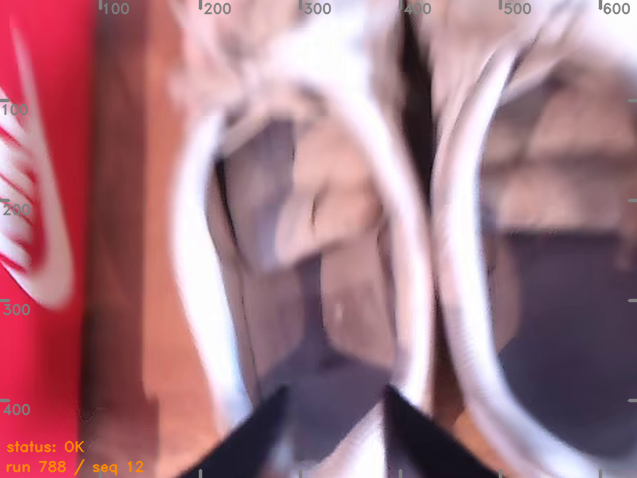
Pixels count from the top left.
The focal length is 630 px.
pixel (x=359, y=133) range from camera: 7.4 inches
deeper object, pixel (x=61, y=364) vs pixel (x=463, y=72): pixel (x=61, y=364)
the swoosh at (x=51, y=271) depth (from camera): 10.7 inches
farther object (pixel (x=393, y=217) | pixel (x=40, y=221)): pixel (x=40, y=221)
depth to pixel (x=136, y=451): 11.3 inches
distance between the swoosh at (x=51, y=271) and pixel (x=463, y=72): 7.4 inches
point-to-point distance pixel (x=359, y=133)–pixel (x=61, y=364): 6.8 inches
